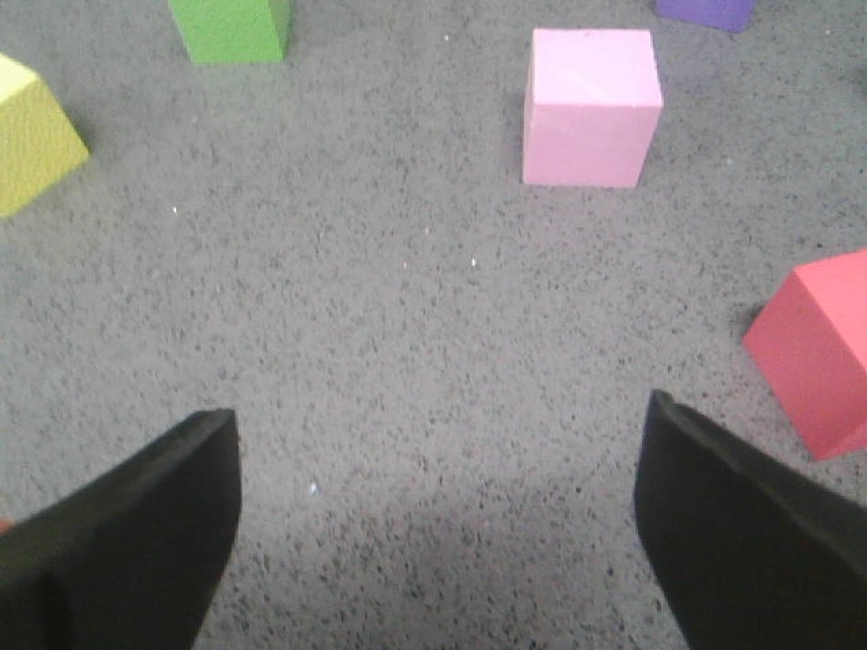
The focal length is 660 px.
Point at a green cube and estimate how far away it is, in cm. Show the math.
Pixel: (232, 27)
Edge pixels: (180, 32), (289, 32)
Size in the image = 289 − 180 = 109 px
Physical size ≈ 6.8 cm
Depth = focal length × physical size ÷ size in the image = 660 × 6.8 ÷ 109 = 41.2 cm
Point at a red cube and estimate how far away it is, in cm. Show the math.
Pixel: (816, 350)
Edge pixels: (804, 264), (804, 444)
Size in the image = 444 − 264 = 180 px
Physical size ≈ 7.9 cm
Depth = focal length × physical size ÷ size in the image = 660 × 7.9 ÷ 180 = 29.0 cm
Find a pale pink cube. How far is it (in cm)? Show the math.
Pixel: (592, 107)
Edge pixels: (589, 185), (596, 28)
Size in the image = √((596 − 589)² + (185 − 28)²) = 157 px
Physical size ≈ 8.1 cm
Depth = focal length × physical size ÷ size in the image = 660 × 8.1 ÷ 157 = 34.1 cm
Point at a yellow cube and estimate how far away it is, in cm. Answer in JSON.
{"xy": [30, 133], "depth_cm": 35.8}
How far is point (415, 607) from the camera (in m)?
0.255
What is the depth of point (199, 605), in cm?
9.3
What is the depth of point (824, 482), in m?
0.278
